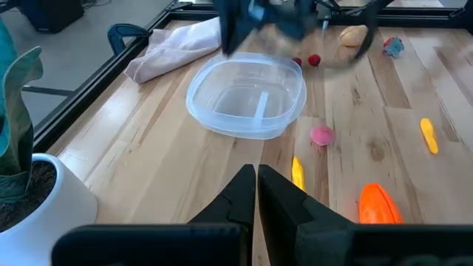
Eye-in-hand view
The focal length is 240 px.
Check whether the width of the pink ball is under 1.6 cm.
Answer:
no
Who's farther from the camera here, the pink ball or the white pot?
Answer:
the pink ball
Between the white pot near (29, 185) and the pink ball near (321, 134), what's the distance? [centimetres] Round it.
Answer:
approximately 34 cm
